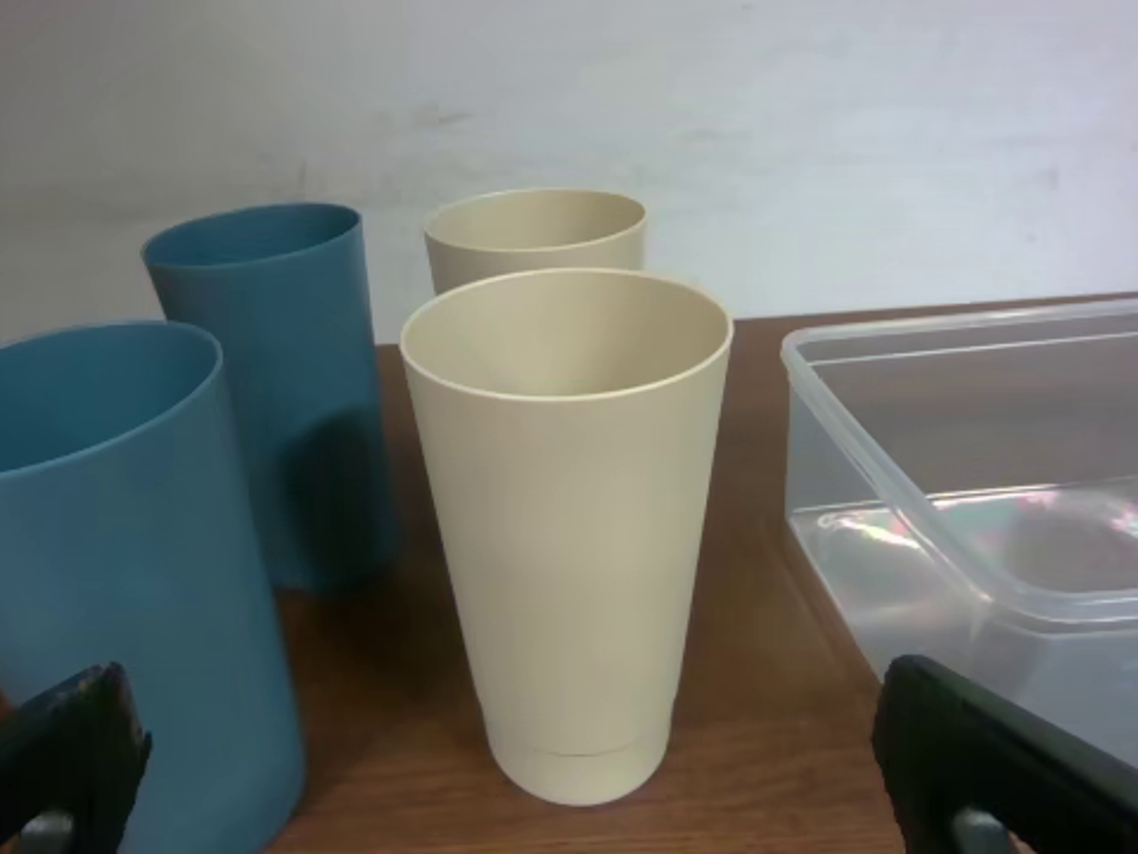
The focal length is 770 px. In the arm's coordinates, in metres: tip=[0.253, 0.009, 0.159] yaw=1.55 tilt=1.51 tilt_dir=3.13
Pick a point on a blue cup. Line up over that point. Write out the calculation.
Blue cup: at (259, 269)
Going straight down, the gripper lands: below the picture
Offset right in the picture: about -0.095 m
Offset up in the picture: about 0.207 m
Picture right, in the arm's axes = (cos(yaw), sin(yaw)) = (cos(1.55), sin(1.55)) = (0.021, 1.000)
Picture up, in the arm's axes = (-sin(yaw), cos(yaw)) = (-1.000, 0.021)
Move = offset right * picture right + offset up * picture up = -0.095 * (0.021, 1.000) + 0.207 * (-1.000, 0.021) = (-0.209, -0.091) m
New position = tip + move = (0.253, 0.009) + (-0.209, -0.091) = (0.044, -0.082) m
Length of the move = sqrt((-0.209)^2 + (-0.091)^2) = 0.228 m
Lined up to begin with (within 0.02 m)? 0.228 >= 0.02, so no
